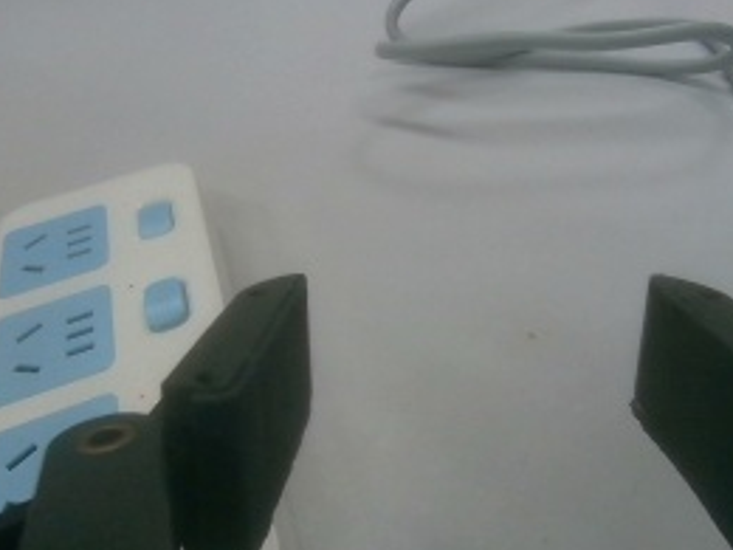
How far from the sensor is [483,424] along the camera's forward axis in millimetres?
176

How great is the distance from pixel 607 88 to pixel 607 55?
2.1 cm

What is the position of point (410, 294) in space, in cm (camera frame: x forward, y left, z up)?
(21.3, -1.6, -0.7)

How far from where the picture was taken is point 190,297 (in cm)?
18.7

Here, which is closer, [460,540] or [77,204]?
[460,540]

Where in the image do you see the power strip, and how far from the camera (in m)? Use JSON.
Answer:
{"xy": [66, 320], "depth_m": 0.187}

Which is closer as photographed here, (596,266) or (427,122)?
(596,266)

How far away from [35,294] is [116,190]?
0.050 m

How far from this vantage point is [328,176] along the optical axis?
263 millimetres

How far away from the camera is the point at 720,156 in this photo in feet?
0.780

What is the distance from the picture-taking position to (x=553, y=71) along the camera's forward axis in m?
0.294

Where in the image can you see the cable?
(616, 52)

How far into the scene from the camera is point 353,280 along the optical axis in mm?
221

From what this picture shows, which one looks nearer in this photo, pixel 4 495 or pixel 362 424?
pixel 4 495

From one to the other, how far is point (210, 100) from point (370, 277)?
0.153m

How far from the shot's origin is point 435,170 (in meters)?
0.256

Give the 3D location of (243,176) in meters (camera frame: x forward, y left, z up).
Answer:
(0.271, 0.052, 0.043)

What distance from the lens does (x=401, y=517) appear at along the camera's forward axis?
0.532ft

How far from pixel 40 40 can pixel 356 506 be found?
1.171 ft
